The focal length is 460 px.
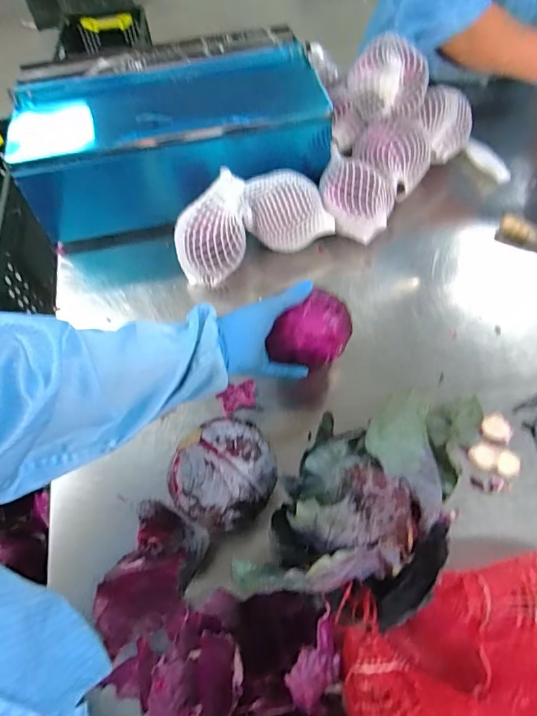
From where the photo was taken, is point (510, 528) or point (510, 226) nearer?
point (510, 528)

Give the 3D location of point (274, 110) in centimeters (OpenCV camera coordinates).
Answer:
(1.0, -38.8, 72.1)

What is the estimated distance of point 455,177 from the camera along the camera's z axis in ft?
2.902

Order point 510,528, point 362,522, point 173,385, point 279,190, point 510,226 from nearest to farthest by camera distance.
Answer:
point 362,522, point 173,385, point 510,528, point 279,190, point 510,226

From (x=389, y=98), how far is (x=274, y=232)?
0.289 m

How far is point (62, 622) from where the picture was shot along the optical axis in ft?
0.968

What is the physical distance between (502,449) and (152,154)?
2.193 ft

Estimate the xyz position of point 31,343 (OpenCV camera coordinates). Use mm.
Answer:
(-199, -12, 387)

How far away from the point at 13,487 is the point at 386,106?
747 mm

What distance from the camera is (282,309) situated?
0.559 metres

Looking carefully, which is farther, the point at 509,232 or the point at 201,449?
the point at 509,232

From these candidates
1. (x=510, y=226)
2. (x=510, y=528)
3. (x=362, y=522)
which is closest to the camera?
(x=362, y=522)

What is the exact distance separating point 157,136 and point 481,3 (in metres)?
0.552

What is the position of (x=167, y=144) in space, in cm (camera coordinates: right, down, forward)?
(-15.3, -32.5, 69.9)

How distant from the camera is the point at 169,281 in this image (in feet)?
2.544

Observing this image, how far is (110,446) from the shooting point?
440 millimetres

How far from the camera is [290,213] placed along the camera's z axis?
719mm

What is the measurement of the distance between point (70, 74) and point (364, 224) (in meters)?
0.560

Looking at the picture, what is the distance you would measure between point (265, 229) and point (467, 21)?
0.484 meters

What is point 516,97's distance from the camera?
1.057m

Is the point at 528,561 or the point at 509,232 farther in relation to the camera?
the point at 509,232

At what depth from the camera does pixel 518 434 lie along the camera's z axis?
61.3 centimetres

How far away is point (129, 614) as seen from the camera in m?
0.519
